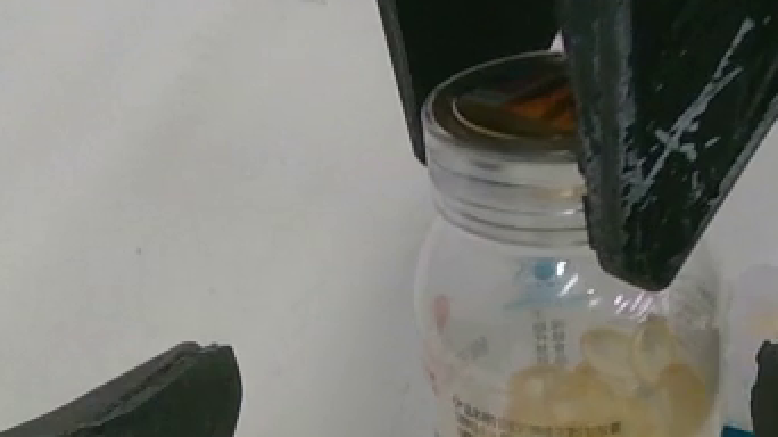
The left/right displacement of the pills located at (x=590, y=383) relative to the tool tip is 1.5 cm to the right.
